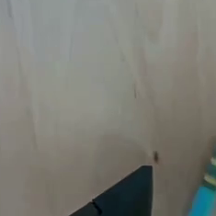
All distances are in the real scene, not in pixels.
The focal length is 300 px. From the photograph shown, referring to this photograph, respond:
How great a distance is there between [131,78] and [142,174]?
41 millimetres

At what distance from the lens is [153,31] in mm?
118

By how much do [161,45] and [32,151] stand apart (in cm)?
6.6

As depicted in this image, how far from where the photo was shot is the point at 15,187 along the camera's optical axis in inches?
4.94

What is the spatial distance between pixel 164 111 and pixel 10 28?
0.07 meters

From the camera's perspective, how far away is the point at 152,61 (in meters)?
0.12

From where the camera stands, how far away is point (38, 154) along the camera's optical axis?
0.12m

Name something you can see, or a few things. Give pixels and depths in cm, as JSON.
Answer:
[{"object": "blue pencil", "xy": [200, 206], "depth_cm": 10.8}]

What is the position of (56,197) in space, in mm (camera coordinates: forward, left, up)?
(122, 20, -36)

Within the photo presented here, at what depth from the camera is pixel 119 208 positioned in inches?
2.79

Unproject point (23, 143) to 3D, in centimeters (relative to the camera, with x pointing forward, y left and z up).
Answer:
(12.6, 3.3, -1.5)

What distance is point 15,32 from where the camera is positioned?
12.8 cm

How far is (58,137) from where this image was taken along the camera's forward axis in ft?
0.41

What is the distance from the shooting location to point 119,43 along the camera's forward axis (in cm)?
12.1

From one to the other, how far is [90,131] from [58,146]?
14mm
